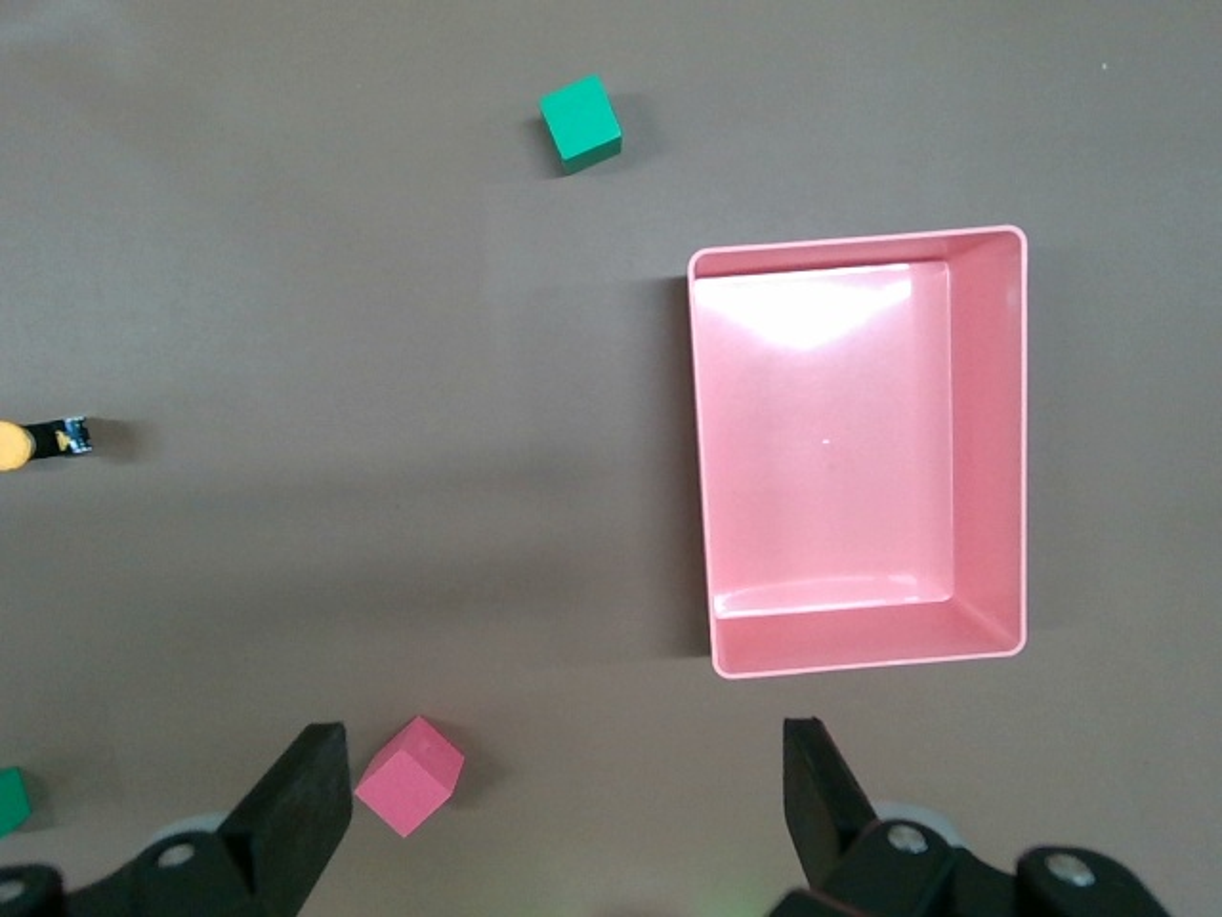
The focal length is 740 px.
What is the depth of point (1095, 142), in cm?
60.0
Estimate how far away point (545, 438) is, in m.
0.638
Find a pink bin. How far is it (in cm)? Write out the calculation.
Location: (863, 362)
Edges: (702, 462), (1024, 442)
Size in the image = sqrt((1024 - 702)**2 + (462 - 442)**2) = 323 px
Real size ~ 24.9 cm
Depth = focal length * real size / size in the image = 740 * 24.9 / 323 = 57.0 cm
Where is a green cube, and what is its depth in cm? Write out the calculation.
Location: (579, 113)
Edges: (552, 135), (614, 110)
Size in the image = sqrt((614 - 552)**2 + (135 - 110)**2) = 67 px
Real size ~ 5.0 cm
Depth = focal length * real size / size in the image = 740 * 5.0 / 67 = 55.2 cm
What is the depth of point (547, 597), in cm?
65.9
